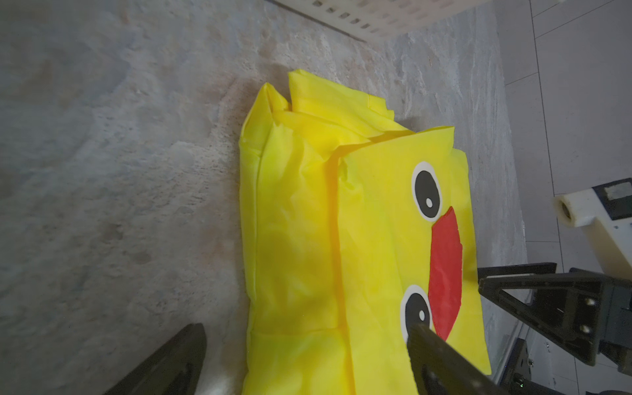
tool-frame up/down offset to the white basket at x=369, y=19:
up by 12.4 centimetres
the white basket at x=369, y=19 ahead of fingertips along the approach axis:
11.8 centimetres
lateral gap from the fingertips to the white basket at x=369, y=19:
right by 4.0 centimetres
